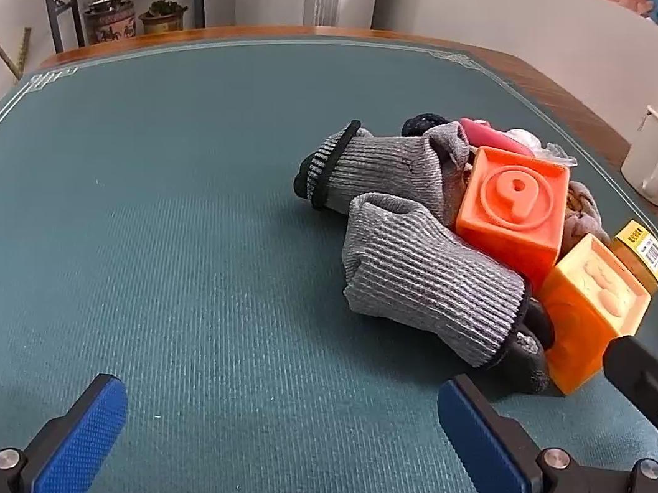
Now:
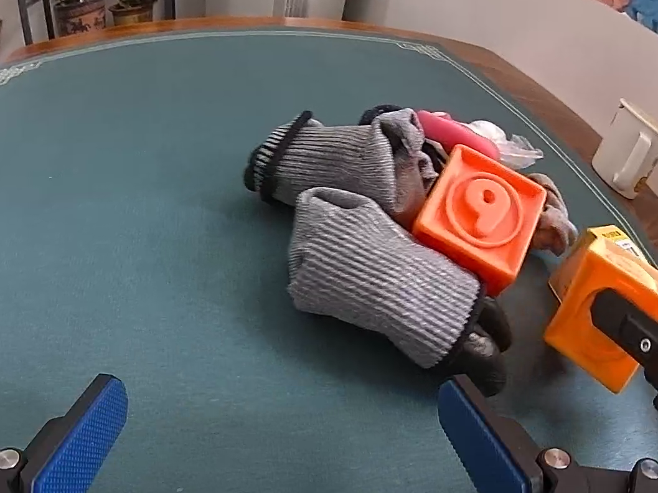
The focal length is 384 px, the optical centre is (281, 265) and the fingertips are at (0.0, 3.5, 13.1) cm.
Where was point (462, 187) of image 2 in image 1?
[494, 180]
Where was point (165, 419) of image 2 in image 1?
[209, 420]
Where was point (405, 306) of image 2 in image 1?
[457, 307]
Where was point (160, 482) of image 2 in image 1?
[195, 481]
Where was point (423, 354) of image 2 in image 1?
[473, 353]
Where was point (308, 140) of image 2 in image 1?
[358, 152]
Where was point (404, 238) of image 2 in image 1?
[454, 242]
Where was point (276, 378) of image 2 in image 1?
[331, 378]
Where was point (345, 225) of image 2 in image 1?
[399, 229]
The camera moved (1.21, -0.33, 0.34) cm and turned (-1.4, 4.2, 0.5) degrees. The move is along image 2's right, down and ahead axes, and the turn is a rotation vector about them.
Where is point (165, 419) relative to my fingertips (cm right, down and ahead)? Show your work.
In image 1: (209, 420)
Lens distortion: too large to triangulate
Depth ~ 14.7 cm
Right of the camera ~ -4.9 cm
Down from the camera ~ 6.5 cm
Offset = (right, down, depth) - fingertips = (-4.9, 6.5, 14.7) - (0.0, 3.5, 13.1) = (-4.9, 3.0, 1.6) cm
Between the fingers? no
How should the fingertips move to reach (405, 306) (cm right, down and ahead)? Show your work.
In image 1: (457, 307)
Lens distortion: too large to triangulate
Depth ~ 14.4 cm
Right of the camera ~ 4.8 cm
Down from the camera ~ 1.6 cm
Offset = (right, down, depth) - fingertips = (4.8, 1.6, 14.4) - (0.0, 3.5, 13.1) = (4.8, -1.9, 1.3) cm
Between the fingers? no
